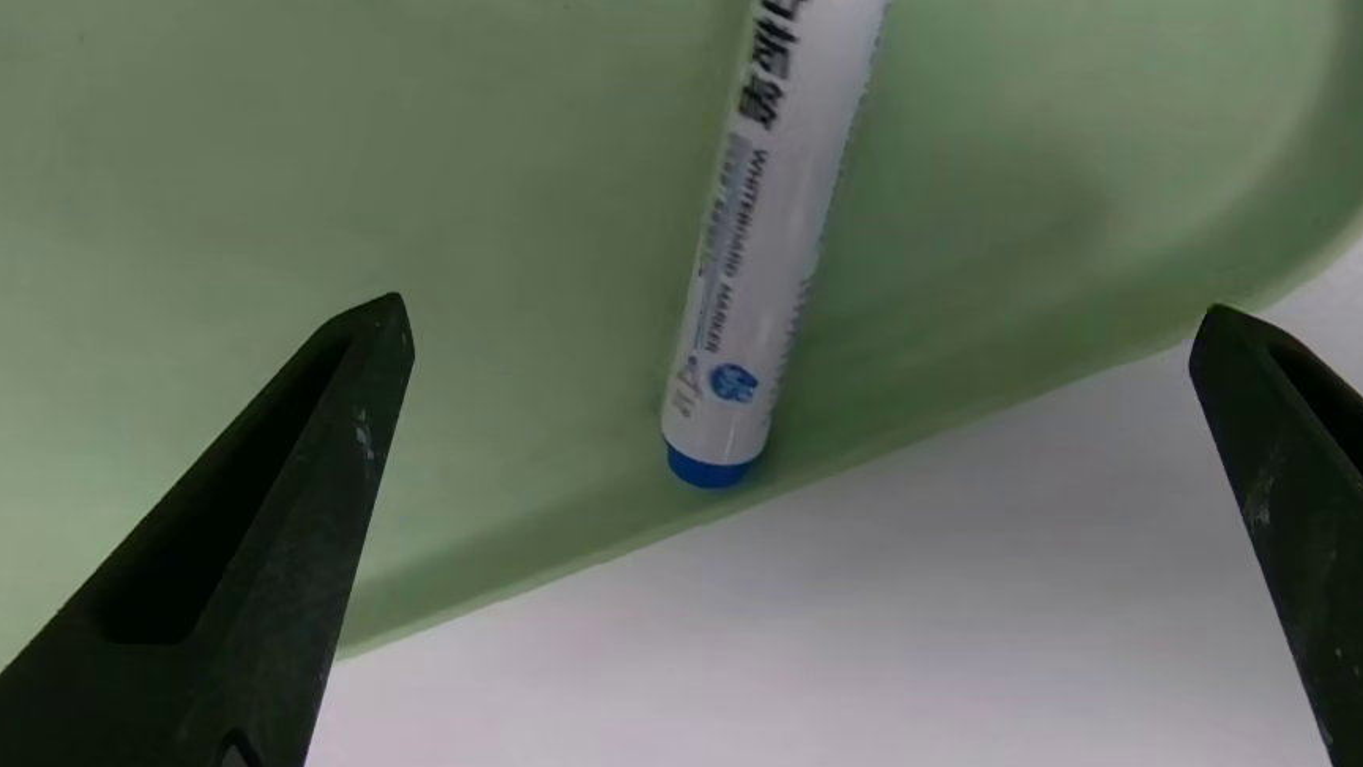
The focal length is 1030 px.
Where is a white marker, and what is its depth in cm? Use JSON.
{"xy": [705, 406], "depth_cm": 14.8}
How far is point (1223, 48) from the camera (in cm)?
12.6
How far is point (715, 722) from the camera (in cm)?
22.0
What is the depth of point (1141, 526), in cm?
17.4
